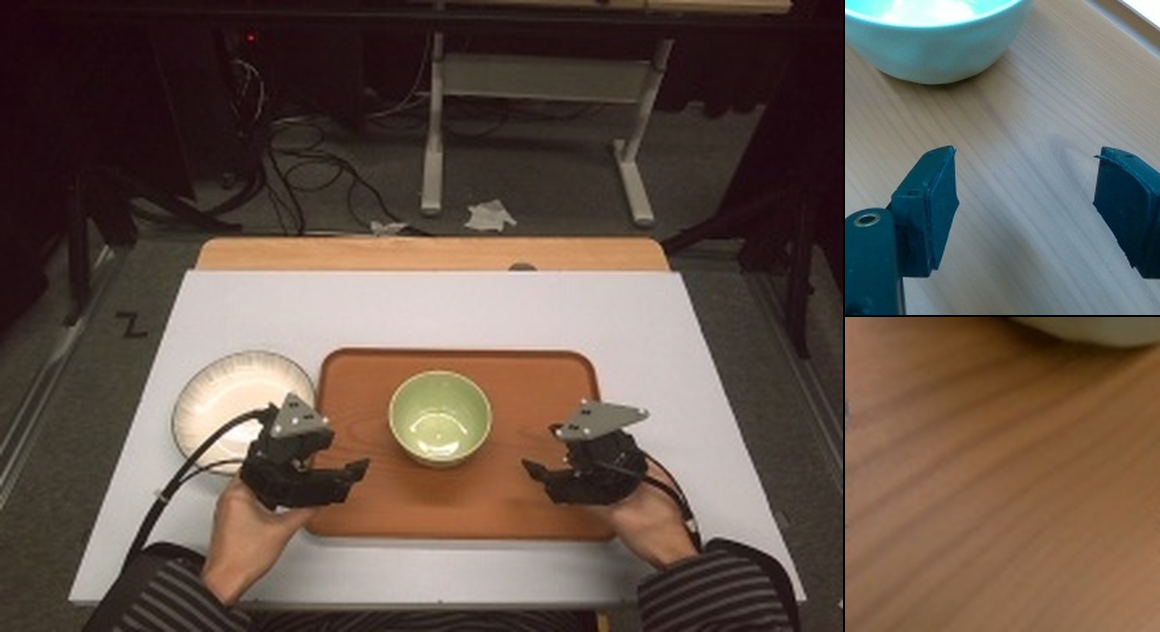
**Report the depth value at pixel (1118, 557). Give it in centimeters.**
Its depth is about 19 centimetres.

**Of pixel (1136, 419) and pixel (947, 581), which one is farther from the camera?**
Pixel (1136, 419).

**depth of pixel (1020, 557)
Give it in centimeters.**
Pixel (1020, 557) sits about 18 centimetres away.

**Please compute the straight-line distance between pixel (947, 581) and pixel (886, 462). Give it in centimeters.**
The distance is about 4 centimetres.

